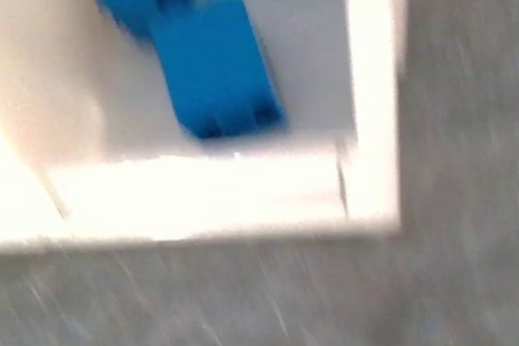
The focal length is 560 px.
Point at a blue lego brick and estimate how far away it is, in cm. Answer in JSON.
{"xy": [213, 64], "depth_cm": 17.6}
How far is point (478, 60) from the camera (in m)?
0.19
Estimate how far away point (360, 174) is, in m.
0.15
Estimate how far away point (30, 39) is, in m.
0.17
